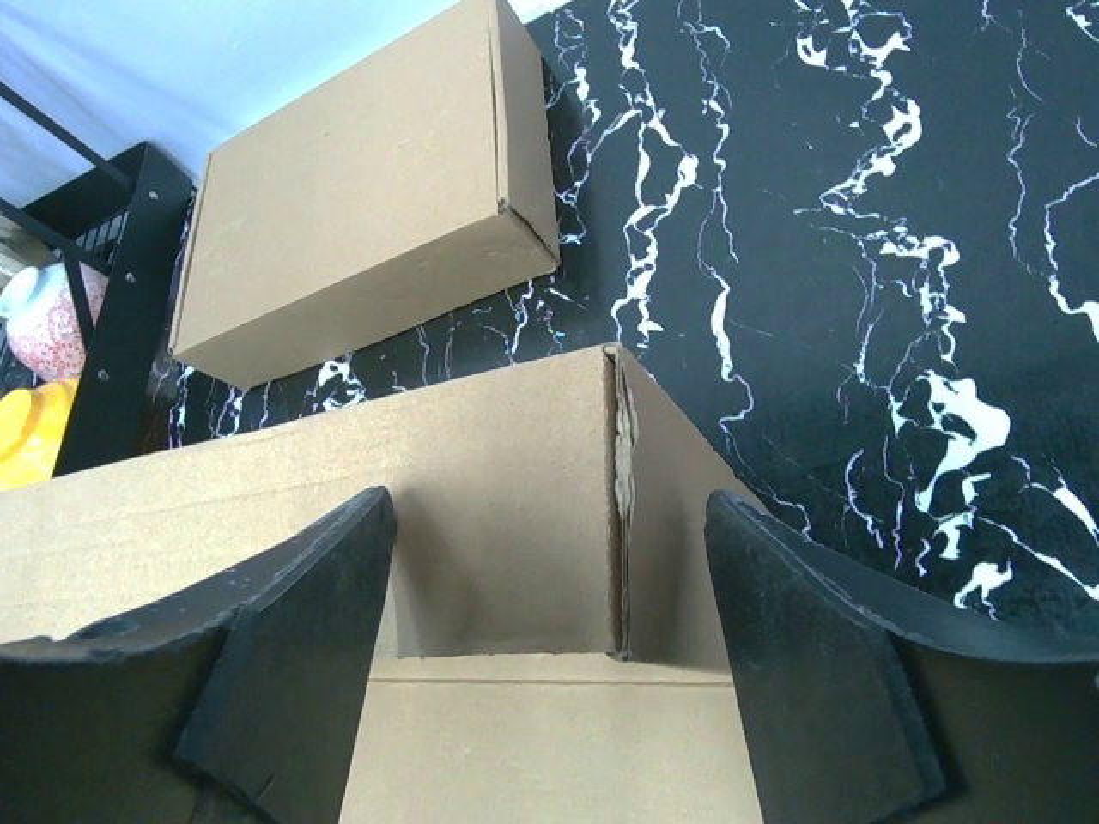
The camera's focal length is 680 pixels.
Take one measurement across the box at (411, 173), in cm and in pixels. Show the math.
Real size ≈ 27.0 cm
Endpoints: (184, 266), (544, 120)
Size in the image = sqrt((544 - 184)^2 + (266 - 120)^2) = 388 px
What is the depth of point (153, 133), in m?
0.600
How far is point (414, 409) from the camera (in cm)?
15.1
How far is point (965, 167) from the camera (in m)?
0.296
